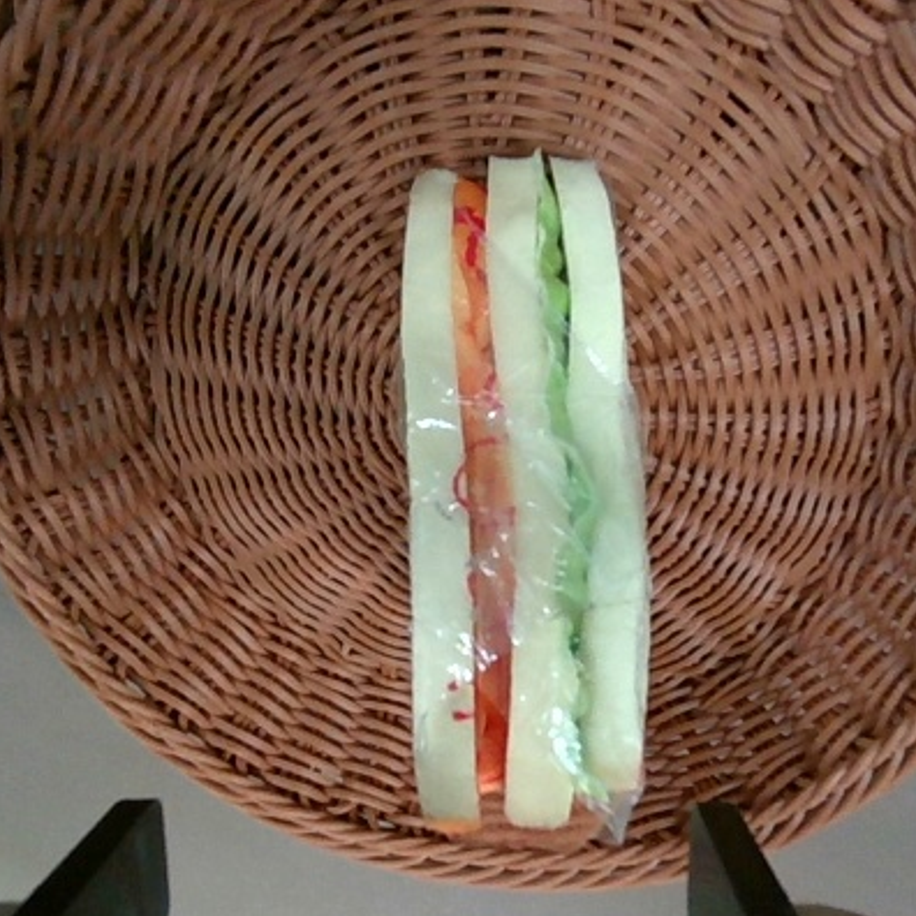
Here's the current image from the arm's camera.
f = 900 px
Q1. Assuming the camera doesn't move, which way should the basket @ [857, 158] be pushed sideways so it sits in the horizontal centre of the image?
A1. left

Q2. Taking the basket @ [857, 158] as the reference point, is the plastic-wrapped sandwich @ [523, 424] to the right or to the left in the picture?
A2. left

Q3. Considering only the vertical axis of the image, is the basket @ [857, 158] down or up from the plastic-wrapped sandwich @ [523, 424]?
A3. up

